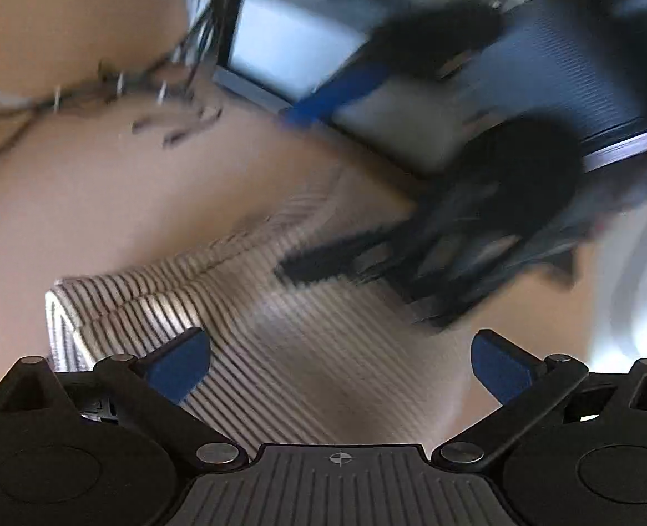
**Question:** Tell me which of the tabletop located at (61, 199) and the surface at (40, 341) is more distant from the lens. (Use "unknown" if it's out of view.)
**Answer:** The tabletop located at (61, 199)

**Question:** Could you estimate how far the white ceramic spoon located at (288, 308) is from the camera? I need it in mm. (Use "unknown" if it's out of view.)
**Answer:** unknown

